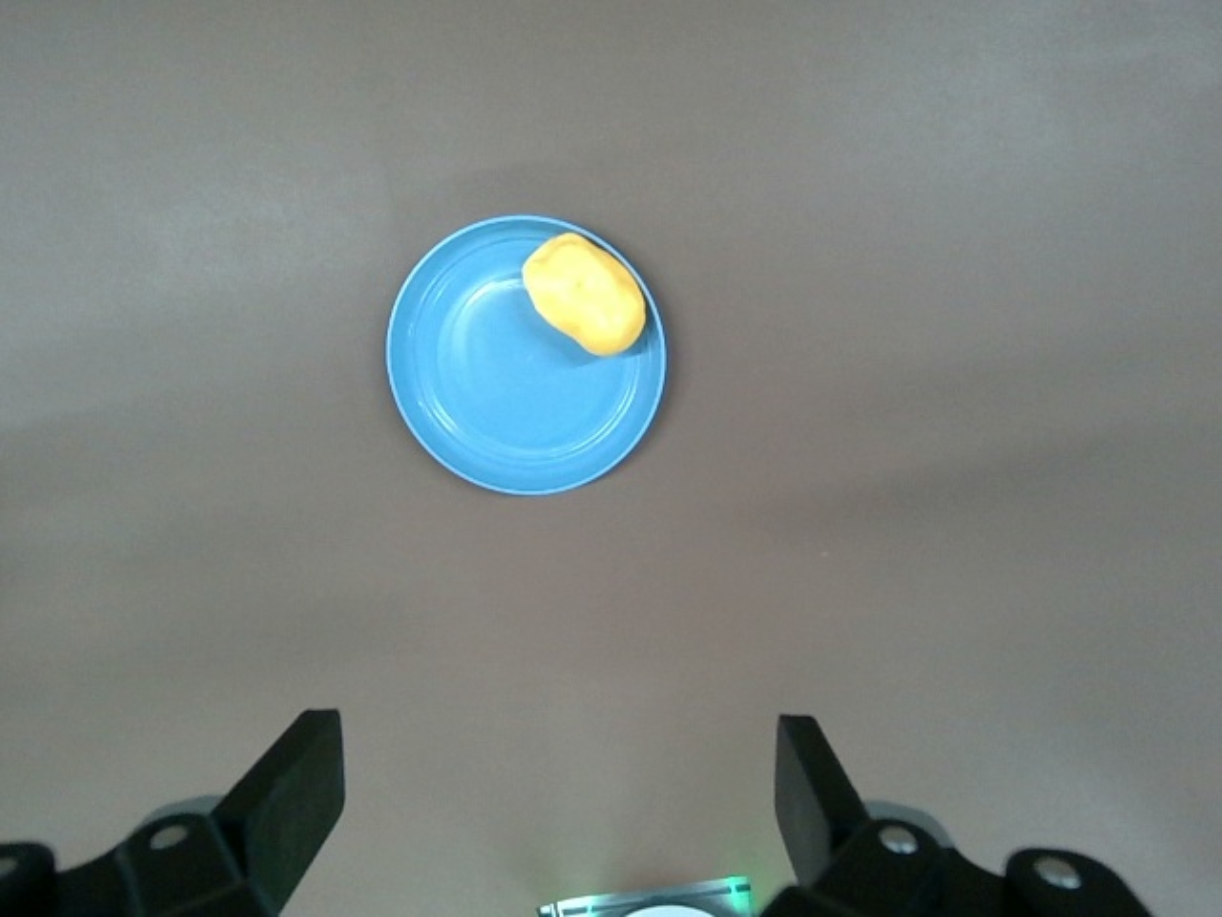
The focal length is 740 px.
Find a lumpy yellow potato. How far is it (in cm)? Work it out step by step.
Position in the image: (579, 285)
Opposite edges: (531, 256), (640, 331)
Size in the image = √((640 − 531)² + (331 − 256)²) = 132 px
Real size ≈ 8.7 cm
Distance = focal length × real size ÷ size in the image = 740 × 8.7 ÷ 132 = 48.8 cm
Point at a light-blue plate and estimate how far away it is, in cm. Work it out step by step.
Position in the image: (503, 396)
Opposite edges: (386, 355), (665, 355)
Size in the image = 665 − 386 = 279 px
Real size ≈ 20.3 cm
Distance = focal length × real size ÷ size in the image = 740 × 20.3 ÷ 279 = 53.8 cm
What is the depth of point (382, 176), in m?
0.520
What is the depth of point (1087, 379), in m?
0.552
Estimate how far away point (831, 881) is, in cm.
9.6
